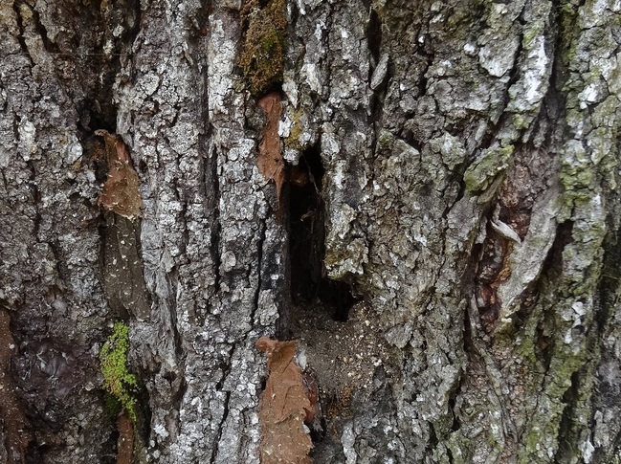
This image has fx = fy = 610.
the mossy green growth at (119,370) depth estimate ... 37 cm.
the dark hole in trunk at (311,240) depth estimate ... 37 cm.
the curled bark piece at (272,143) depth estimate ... 33 cm.
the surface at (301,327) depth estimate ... 37 cm.
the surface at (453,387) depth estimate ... 32 cm.
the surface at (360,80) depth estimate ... 31 cm.
